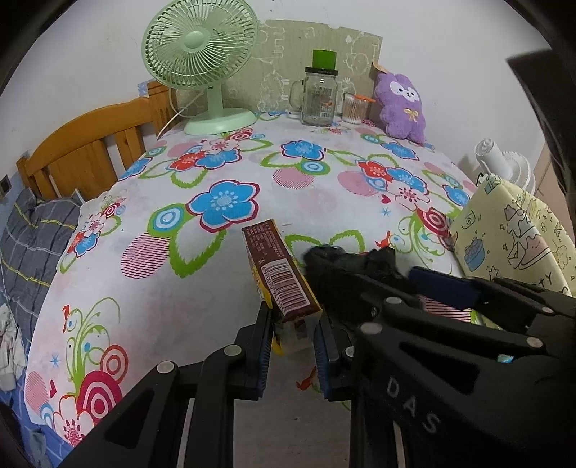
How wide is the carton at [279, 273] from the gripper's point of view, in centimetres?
2.3 cm

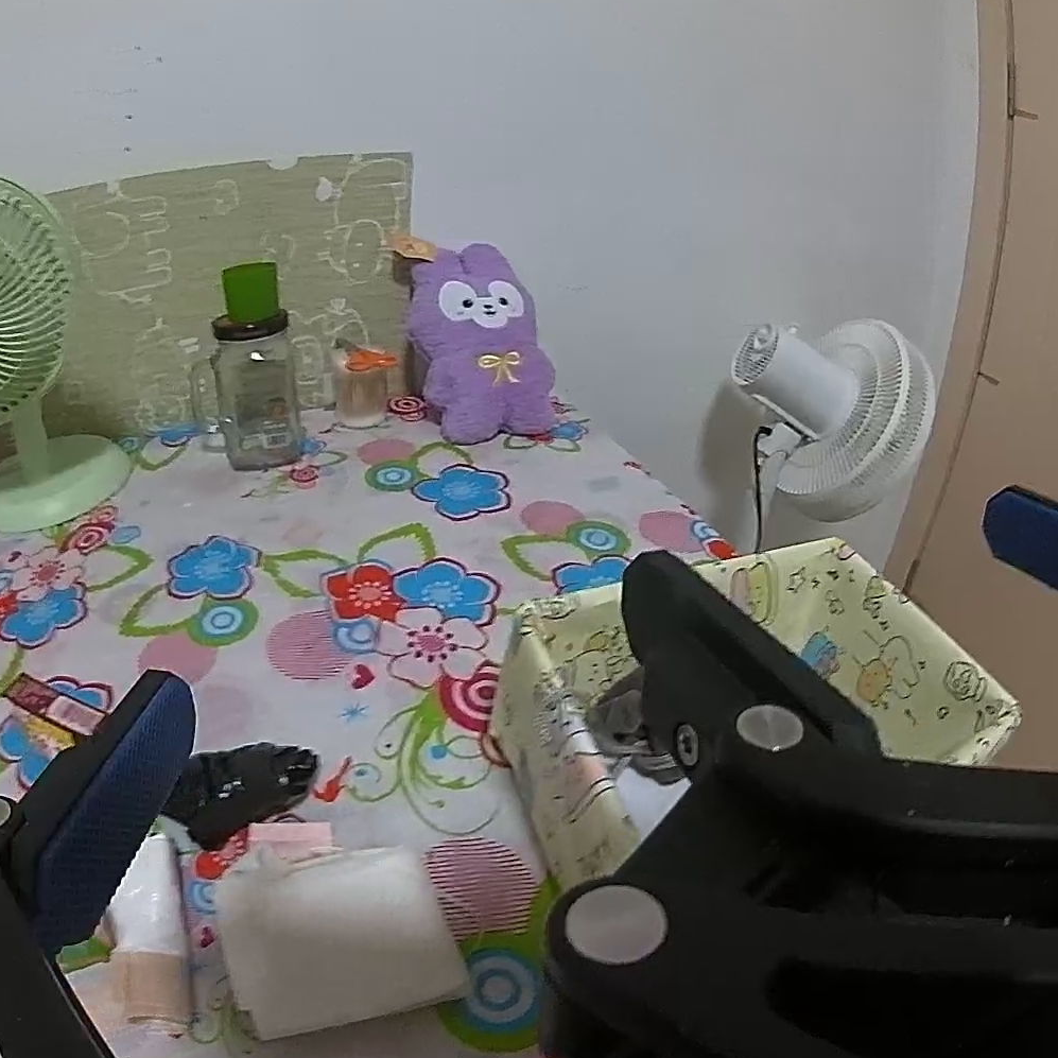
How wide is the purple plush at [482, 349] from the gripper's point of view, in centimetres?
11.8 cm

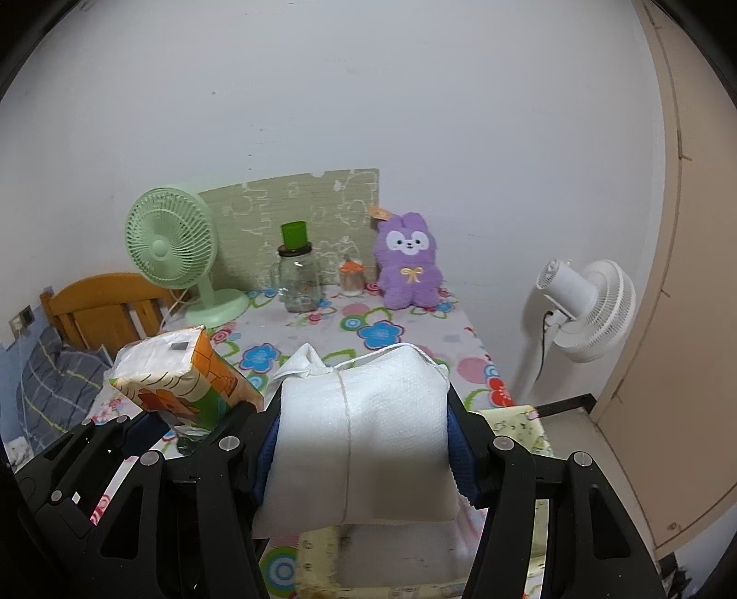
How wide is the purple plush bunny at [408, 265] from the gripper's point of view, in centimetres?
12.4 cm

